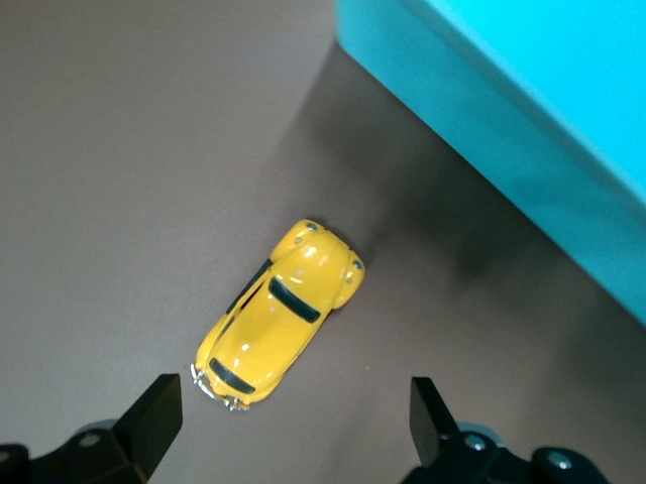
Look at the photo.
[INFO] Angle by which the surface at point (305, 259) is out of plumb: 76 degrees
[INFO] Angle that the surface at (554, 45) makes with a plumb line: 90 degrees
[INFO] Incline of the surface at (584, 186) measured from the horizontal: 83 degrees
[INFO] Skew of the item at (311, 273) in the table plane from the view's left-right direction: 49 degrees
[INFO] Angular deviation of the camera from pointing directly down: 3 degrees
